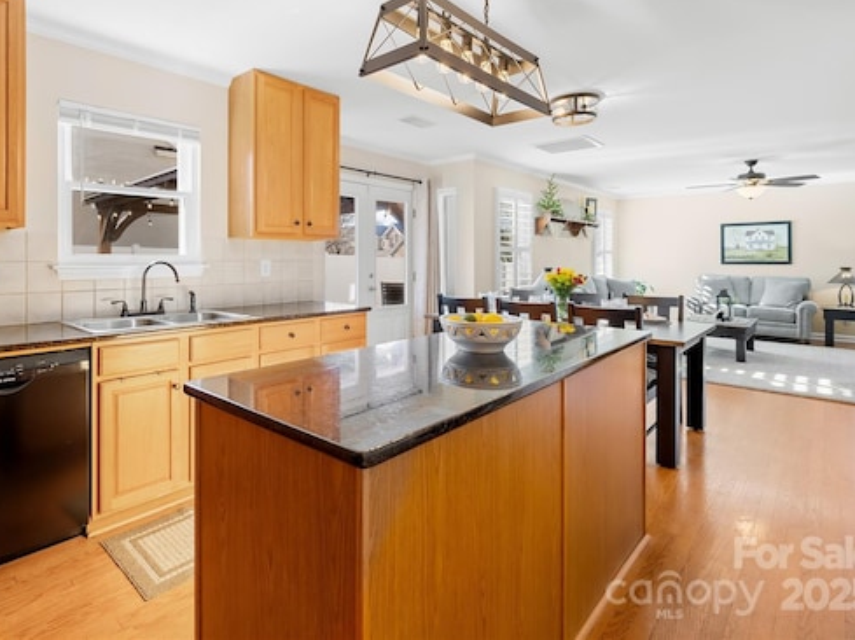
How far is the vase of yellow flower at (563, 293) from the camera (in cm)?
346.1
